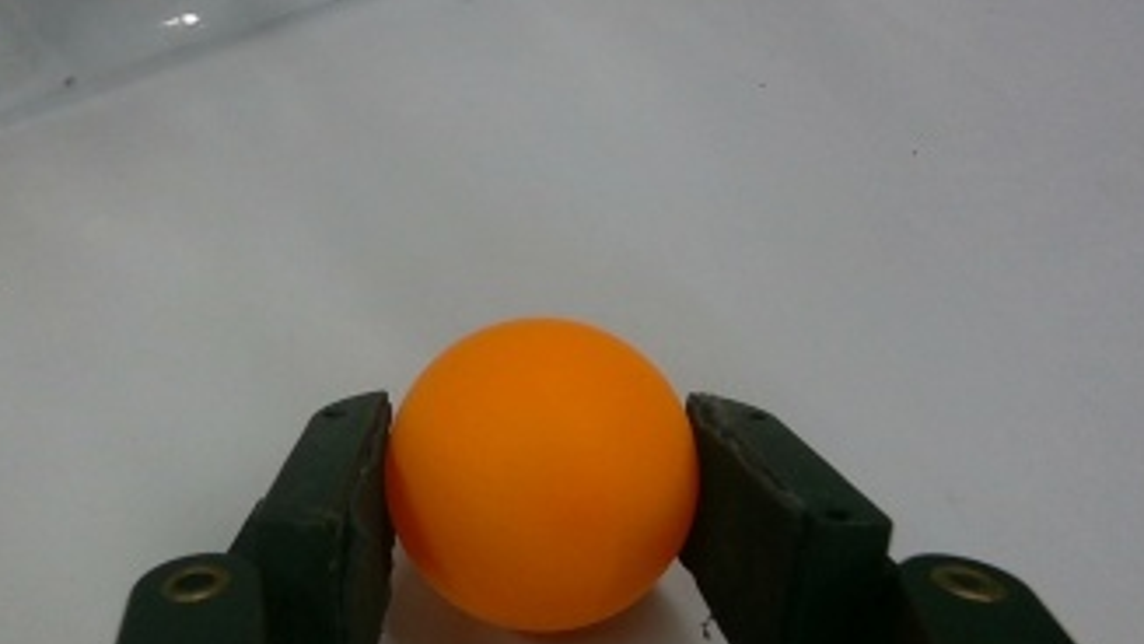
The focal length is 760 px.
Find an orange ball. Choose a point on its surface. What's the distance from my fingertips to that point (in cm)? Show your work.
Where the fingertips would meet: at (534, 452), depth ≈ 11.2 cm
Orange ball: at (540, 439), depth ≈ 7.2 cm
Forward = object depth - fingertip depth = 7.2 - 11.2 = -4.0 cm
Right of the fingertips ≈ -0.3 cm
Down from the fingertips ≈ -0.4 cm
Straight-line distance = √(forward² + right² + down²) = √((-4.0)² + (-0.3)² + (-0.4)²) = 4.0 cm
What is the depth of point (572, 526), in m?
0.07
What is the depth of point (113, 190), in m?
0.15
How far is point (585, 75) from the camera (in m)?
0.17
